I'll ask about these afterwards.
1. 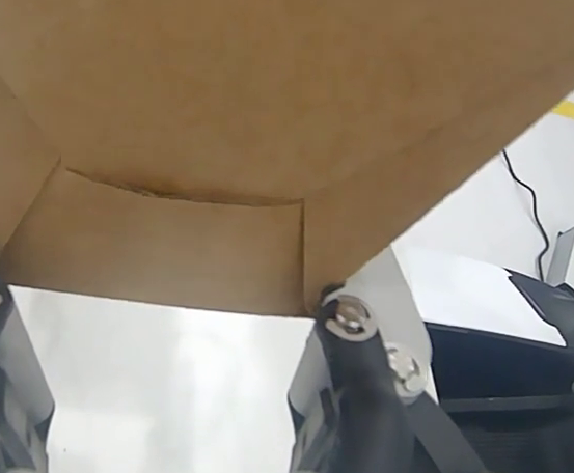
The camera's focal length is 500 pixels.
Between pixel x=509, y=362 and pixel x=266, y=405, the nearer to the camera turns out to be pixel x=266, y=405.
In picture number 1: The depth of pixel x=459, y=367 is 74.1 cm.
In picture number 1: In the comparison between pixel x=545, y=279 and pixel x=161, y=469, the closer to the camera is pixel x=161, y=469.
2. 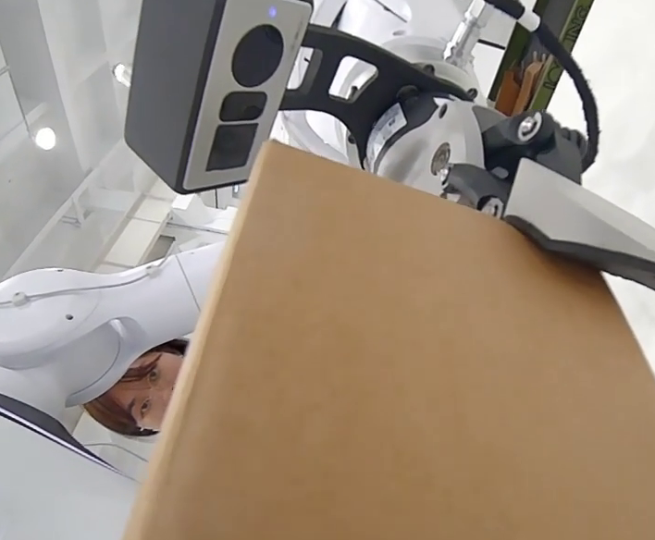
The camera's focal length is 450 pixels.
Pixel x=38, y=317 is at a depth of 46.1 cm.
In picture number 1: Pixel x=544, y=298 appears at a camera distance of 83.9 cm.
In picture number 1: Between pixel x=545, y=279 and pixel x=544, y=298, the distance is 67.5 cm.
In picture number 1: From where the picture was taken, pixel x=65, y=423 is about 23.4 cm away.
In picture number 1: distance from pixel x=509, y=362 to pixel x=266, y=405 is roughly 55.3 cm
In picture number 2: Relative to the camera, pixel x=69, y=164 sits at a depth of 443.5 cm.
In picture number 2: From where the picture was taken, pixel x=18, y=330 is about 45.3 cm away.
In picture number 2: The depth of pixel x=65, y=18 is 392.0 cm.
